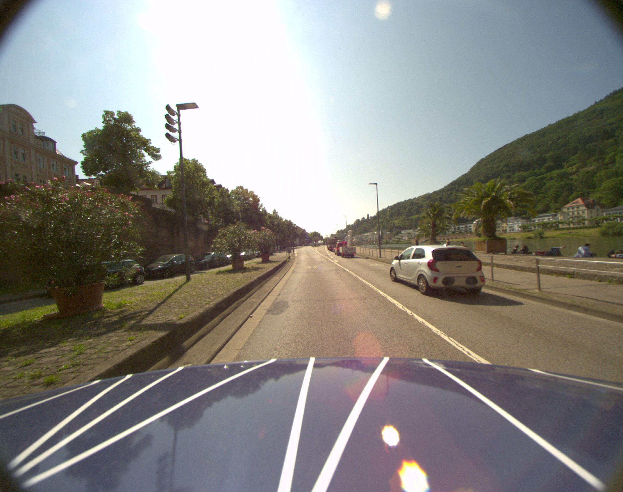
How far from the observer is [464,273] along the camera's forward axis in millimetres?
5643

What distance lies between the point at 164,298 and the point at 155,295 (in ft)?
3.15

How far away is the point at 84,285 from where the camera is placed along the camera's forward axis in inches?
170

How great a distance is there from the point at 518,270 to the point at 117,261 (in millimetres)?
13667

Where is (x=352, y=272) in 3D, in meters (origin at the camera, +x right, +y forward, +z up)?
(2.43, 13.22, -1.47)

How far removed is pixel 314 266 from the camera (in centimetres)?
1755

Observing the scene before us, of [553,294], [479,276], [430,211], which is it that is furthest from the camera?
[430,211]

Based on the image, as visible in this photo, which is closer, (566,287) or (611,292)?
(611,292)

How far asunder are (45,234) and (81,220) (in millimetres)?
551

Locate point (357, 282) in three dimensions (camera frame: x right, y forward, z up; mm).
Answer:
(1970, 9639, -1496)

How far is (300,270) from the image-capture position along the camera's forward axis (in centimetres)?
1485

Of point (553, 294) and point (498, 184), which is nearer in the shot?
point (553, 294)

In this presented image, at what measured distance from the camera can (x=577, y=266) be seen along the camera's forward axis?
8.56 meters

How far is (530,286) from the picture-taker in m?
7.28

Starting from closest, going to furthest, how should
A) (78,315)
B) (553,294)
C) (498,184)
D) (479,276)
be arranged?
(78,315), (479,276), (553,294), (498,184)

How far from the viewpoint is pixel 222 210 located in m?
37.3

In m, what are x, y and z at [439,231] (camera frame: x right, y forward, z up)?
(16.95, 29.37, 2.23)

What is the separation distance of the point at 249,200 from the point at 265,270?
38.1 meters

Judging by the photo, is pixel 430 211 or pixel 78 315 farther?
pixel 430 211

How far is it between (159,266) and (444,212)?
2804 centimetres

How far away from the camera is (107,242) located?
187 inches

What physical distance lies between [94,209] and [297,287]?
639 cm

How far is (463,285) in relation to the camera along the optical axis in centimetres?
555
